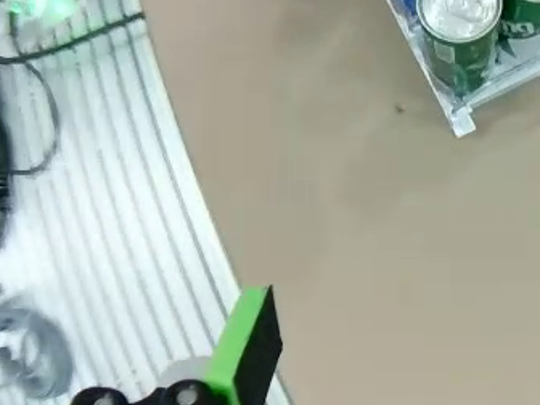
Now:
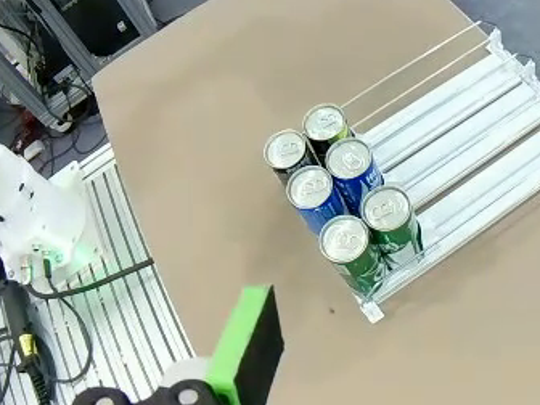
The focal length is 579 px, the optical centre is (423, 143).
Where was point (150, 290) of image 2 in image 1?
[139, 50]
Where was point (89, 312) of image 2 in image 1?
[61, 81]
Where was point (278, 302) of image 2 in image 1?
[320, 87]
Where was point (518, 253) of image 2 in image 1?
out of view
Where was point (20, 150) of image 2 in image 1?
out of view
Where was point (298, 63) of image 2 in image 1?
out of view
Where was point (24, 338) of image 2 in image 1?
out of view
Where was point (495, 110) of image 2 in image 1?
out of view
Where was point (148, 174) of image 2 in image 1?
out of view
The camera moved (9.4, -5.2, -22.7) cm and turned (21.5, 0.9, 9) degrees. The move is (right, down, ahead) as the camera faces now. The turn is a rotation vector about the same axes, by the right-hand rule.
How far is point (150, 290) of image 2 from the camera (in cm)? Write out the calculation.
Same point in image 1: (139, 50)
Lens distortion: too large to triangulate
Depth ≈ 85.9 cm
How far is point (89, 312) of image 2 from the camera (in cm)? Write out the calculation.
Same point in image 1: (61, 81)
Lens distortion: too large to triangulate
Depth ≈ 85.5 cm
